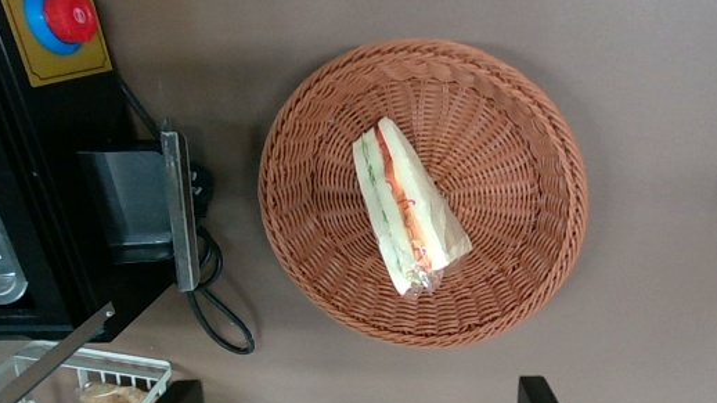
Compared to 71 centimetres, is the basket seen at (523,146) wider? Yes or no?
no

